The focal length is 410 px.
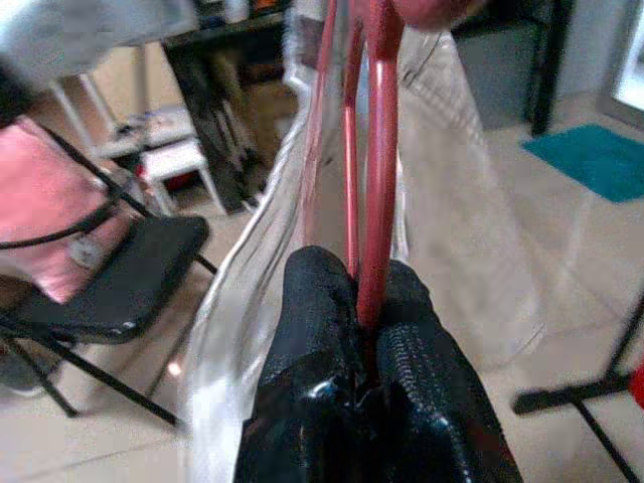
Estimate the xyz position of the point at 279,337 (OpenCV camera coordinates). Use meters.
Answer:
(-0.007, 0.016, 0.066)

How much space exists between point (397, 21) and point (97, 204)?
107.6 centimetres

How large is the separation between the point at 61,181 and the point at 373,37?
104.5 centimetres

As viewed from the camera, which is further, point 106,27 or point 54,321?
point 54,321

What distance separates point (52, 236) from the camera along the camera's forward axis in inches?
34.92

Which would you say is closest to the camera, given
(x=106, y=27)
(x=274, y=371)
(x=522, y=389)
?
(x=274, y=371)

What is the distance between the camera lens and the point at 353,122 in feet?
0.455

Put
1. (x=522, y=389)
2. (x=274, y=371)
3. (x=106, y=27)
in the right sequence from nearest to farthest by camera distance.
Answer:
1. (x=274, y=371)
2. (x=106, y=27)
3. (x=522, y=389)

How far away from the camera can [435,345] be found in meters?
0.064

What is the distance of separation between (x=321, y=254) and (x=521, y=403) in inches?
36.25

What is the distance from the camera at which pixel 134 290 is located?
90.8 cm

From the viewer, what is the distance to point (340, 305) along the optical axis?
0.223 ft

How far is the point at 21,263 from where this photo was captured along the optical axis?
883mm

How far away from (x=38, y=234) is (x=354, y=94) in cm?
97.2

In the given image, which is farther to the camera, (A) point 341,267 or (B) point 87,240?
(B) point 87,240

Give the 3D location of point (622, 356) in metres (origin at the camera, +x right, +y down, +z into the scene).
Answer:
(0.564, 0.226, 0.766)

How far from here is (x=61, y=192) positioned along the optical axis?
2.992 ft

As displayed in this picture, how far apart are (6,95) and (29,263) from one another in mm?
829

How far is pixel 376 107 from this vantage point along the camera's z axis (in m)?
0.062

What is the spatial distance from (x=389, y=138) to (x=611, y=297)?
1.101 meters

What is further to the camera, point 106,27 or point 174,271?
point 174,271

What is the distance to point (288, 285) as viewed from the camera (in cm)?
7.7

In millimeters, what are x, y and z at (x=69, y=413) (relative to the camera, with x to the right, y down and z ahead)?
(-681, 476, 1094)
